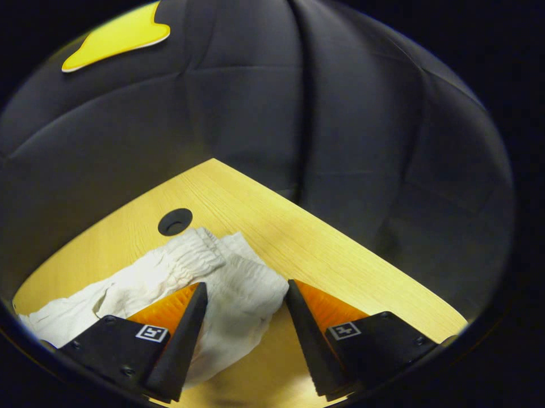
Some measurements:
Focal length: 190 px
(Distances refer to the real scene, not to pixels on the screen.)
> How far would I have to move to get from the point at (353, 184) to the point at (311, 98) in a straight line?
26.0 cm
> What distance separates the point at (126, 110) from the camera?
15.6 cm
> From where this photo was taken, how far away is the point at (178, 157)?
28.1 cm
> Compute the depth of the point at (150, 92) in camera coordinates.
16.4 cm
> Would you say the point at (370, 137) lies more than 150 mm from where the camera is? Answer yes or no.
yes
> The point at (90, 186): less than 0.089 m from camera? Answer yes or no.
no
